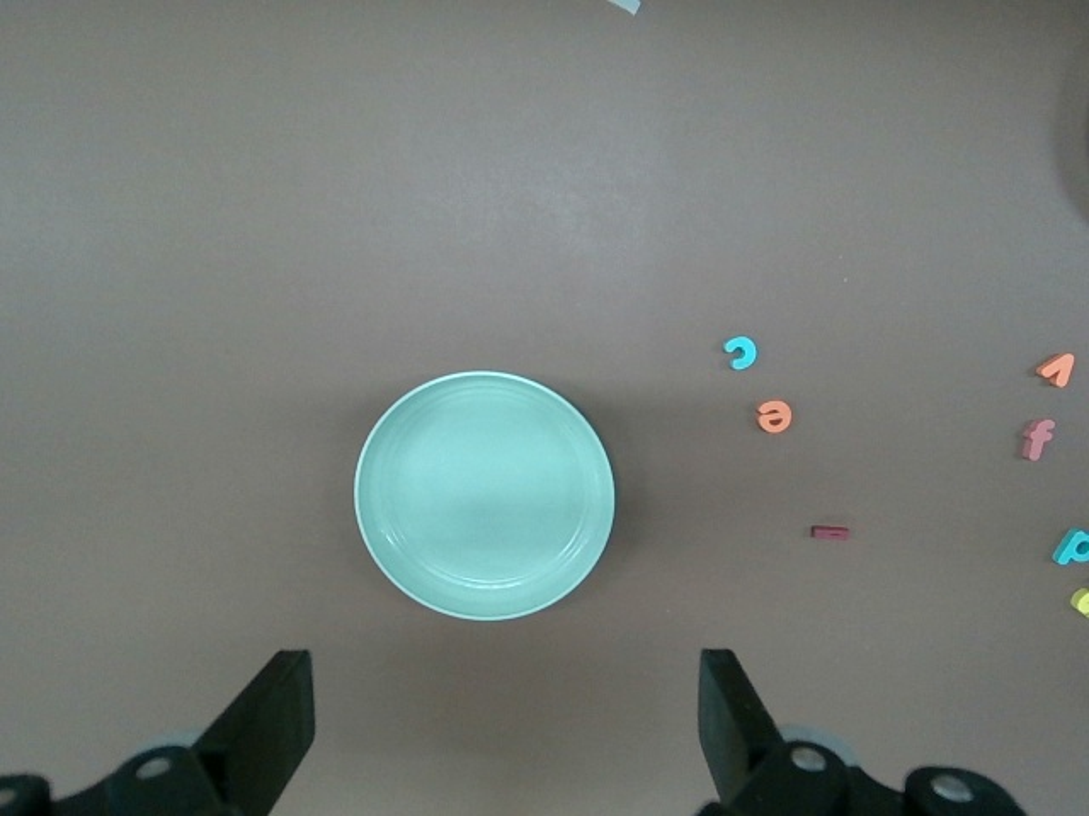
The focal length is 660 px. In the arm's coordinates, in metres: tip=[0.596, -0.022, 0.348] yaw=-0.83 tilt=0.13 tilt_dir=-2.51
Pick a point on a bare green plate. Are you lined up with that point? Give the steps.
Bare green plate: pixel (485, 497)
Where the gripper would land: (542, 401)
Gap right in the image ≈ -0.047 m
Gap up in the image ≈ -0.078 m
Image right, in the arm's axes = (cos(yaw), sin(yaw)) = (cos(-0.83), sin(-0.83)) = (0.675, -0.738)
Image up, in the arm's axes = (-sin(yaw), cos(yaw)) = (0.738, 0.675)
Move = gap right * image right + gap up * image up = -0.047 * (0.675, -0.738) + (-0.078) * (0.738, 0.675) = (-0.089, -0.018) m
New position = tip + move = (0.596, -0.022) + (-0.089, -0.018) = (0.507, -0.040) m
Distance to move = sqrt((-0.089)^2 + (-0.018)^2) = 0.091 m
Lined up (within 0.02 m)? 0.091 >= 0.02, so no
